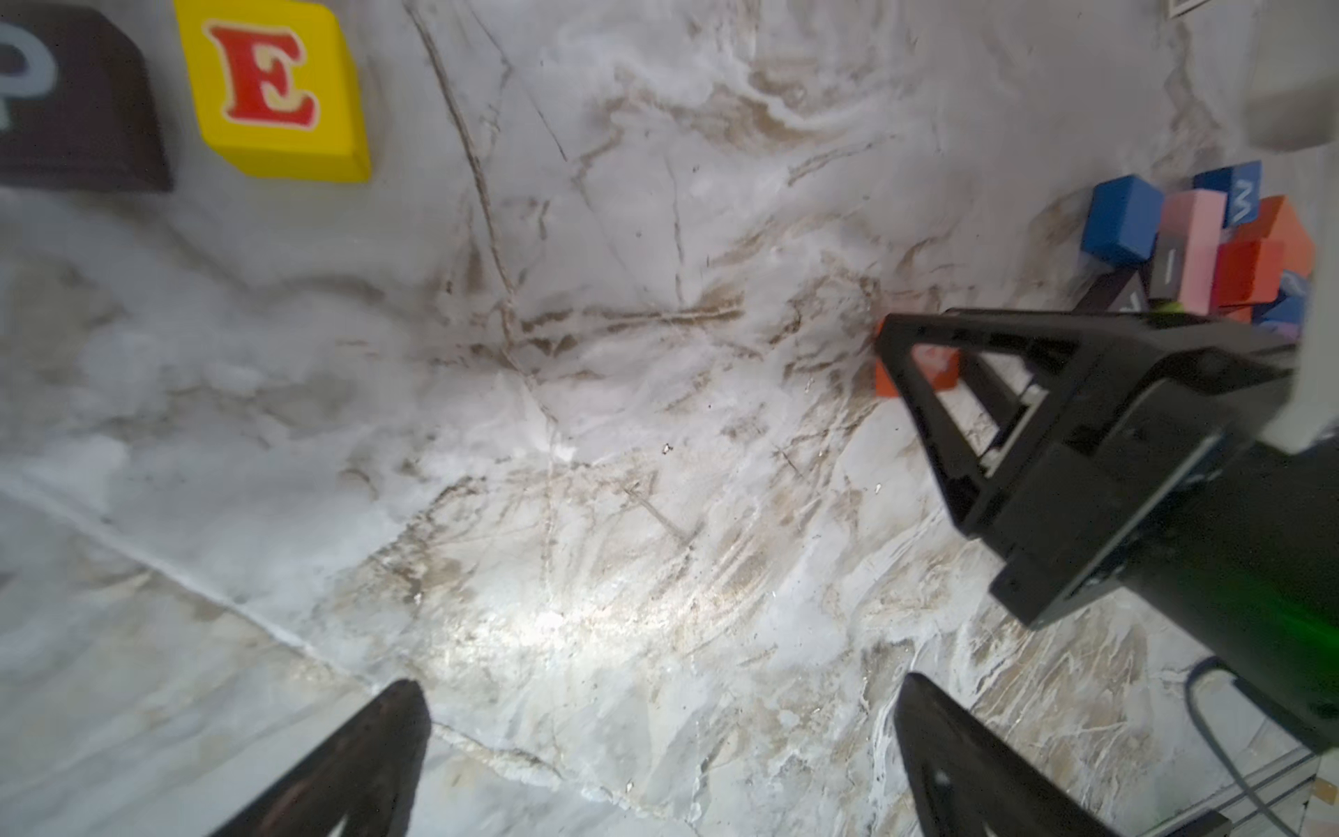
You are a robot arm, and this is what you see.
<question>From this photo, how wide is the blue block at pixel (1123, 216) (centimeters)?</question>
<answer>3.2 cm.</answer>
